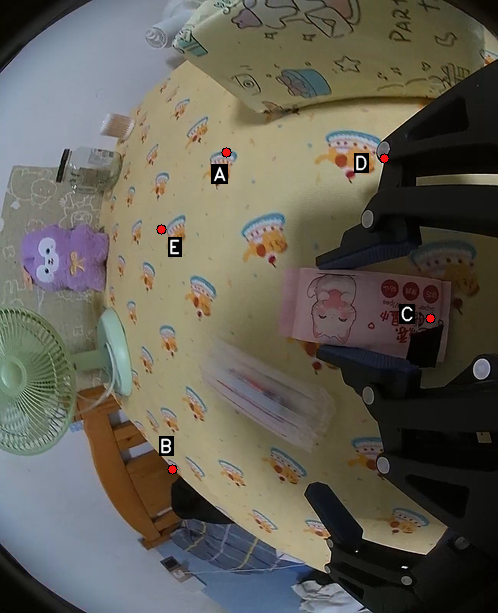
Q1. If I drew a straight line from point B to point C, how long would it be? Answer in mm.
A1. 943 millimetres.

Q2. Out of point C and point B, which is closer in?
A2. Point C.

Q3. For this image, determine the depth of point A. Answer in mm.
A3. 170 millimetres.

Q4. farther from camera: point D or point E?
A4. Point E.

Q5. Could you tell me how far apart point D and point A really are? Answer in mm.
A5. 153 millimetres.

